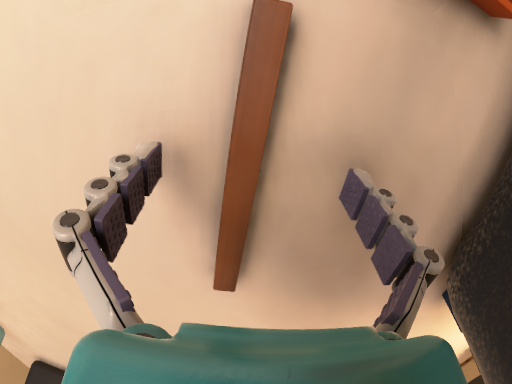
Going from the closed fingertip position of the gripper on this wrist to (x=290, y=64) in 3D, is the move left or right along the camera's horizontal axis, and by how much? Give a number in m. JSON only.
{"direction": "right", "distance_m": 0.020}

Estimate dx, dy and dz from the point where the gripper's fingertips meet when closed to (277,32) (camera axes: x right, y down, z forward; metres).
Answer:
(0.011, -0.068, -0.035)

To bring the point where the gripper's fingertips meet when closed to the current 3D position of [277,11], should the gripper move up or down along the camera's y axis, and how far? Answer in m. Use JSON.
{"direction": "up", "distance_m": 0.078}

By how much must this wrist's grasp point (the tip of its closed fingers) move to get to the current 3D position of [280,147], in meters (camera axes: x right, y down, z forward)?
(0.016, -0.018, 0.019)

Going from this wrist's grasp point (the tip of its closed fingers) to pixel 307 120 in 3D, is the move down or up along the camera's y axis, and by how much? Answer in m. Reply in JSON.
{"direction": "up", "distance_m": 0.034}

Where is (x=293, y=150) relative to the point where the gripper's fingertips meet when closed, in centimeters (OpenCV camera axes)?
(2.4, -1.7, 2.0)

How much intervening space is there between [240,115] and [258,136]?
0.052 ft

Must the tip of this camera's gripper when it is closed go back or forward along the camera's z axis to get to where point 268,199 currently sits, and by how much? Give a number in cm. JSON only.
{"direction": "forward", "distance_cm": 4.1}

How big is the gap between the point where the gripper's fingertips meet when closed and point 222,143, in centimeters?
3.4

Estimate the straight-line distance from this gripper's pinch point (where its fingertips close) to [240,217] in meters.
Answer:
0.039

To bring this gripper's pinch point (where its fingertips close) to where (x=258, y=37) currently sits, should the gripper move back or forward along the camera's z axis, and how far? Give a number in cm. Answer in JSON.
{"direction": "back", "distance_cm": 3.4}

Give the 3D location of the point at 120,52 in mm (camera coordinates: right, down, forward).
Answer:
(-82, -84, 129)

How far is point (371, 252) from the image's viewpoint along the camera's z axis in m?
0.227

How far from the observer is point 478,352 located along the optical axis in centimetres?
14.1

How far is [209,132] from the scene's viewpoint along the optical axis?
0.161 meters

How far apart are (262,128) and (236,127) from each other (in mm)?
14

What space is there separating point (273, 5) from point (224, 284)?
0.205 meters

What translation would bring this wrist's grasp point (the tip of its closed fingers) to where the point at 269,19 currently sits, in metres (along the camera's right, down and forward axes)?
(0.007, -0.074, -0.039)

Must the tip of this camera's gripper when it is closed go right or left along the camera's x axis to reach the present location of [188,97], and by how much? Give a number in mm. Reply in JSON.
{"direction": "left", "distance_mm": 41}

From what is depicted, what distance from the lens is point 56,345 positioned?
38.9 cm
